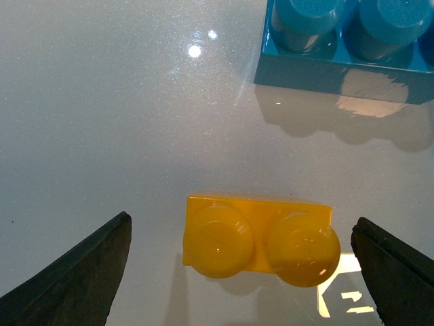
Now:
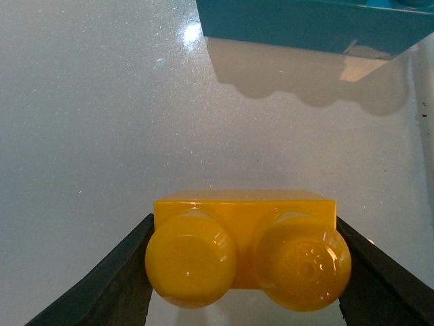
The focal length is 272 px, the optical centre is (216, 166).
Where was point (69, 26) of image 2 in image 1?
[132, 73]
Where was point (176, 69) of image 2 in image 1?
[228, 111]
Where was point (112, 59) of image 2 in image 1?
[170, 102]
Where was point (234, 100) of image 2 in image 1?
[279, 139]
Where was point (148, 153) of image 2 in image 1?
[204, 186]
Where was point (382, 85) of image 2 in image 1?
[410, 125]
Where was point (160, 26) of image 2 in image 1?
[213, 73]
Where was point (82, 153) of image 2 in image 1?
[143, 185]
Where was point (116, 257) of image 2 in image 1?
on the gripper
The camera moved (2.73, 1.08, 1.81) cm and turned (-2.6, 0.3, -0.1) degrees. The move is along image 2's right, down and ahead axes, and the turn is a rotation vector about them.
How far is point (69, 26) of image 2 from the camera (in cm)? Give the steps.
In image 1: (132, 73)
Lens distortion: small
Without the rotation = (132, 73) rotated by (2.6, -0.3, 0.1) degrees = (129, 59)
Shift in x = 129 - 69 = 60 px
Pixels from centre = 129 - 216 = -87 px
Depth = (focal length * move right - pixels from centre * move ahead) / shift = (272 * 2.73 - (-87) * 1.81) / 60 = (742.56 - (-157.47)) / 60 = 900.03 / 60 = 15.0 cm
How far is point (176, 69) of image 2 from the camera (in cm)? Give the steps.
In image 1: (228, 111)
Lens distortion: small
Without the rotation = (228, 111) rotated by (2.6, -0.3, 0.1) degrees = (227, 98)
Shift in x = 227 - 176 = 51 px
Pixels from centre = 227 - 216 = 11 px
Depth = (focal length * move right - pixels from centre * move ahead) / shift = (272 * 2.73 - 11 * 1.81) / 51 = (742.56 - 19.91) / 51 = 722.65 / 51 = 14.2 cm
